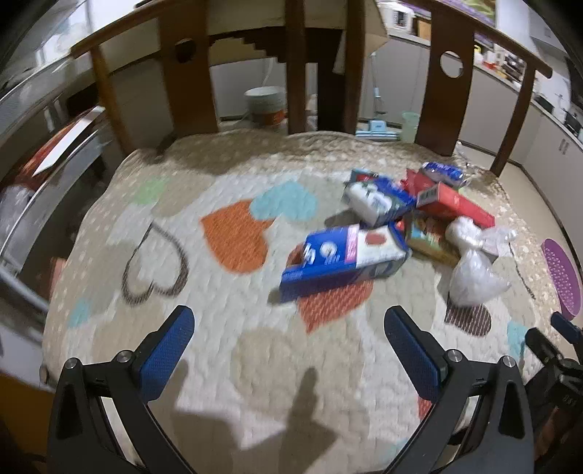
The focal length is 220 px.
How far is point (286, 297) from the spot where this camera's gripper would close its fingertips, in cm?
7.7

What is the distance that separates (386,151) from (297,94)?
18.8cm

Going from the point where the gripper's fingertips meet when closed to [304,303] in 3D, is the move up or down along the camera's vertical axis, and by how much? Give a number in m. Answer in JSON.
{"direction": "down", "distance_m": 0.021}

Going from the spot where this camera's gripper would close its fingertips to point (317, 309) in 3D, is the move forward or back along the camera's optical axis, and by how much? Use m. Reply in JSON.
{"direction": "forward", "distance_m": 0.069}

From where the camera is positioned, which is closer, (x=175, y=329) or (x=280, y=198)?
(x=175, y=329)

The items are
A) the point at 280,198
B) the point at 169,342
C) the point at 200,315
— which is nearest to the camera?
the point at 169,342

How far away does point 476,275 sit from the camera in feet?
0.54

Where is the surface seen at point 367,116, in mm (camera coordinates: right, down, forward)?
(539, -880, 1310)

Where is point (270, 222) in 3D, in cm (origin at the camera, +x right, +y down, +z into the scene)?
(-2.4, -2.5, 27.0)

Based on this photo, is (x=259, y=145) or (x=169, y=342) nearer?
(x=169, y=342)

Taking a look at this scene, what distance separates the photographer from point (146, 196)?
13.03 inches

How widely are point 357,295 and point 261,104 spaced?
1.27 metres

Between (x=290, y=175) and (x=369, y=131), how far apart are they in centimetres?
111.3

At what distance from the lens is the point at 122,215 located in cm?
30.1

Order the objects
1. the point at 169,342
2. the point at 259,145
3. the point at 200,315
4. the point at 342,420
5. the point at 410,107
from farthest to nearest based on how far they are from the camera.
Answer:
the point at 410,107 > the point at 259,145 > the point at 200,315 > the point at 342,420 > the point at 169,342

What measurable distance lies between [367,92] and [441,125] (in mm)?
1194

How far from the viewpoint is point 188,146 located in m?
0.36

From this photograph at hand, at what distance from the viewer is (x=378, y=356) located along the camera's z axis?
17.0 centimetres

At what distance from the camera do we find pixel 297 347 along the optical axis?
0.18 metres

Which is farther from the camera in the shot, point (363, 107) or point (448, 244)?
point (363, 107)

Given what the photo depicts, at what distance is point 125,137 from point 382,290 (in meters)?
0.52

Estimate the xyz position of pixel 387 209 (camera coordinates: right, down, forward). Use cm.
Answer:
(9.5, -3.3, 20.2)

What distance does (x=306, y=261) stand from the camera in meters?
0.20

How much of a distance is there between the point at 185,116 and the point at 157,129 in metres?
0.76

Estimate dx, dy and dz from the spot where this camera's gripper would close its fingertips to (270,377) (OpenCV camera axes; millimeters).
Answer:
(-16, 79, 34)

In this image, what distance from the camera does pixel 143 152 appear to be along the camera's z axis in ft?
1.25

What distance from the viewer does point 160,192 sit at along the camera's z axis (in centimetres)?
33.5
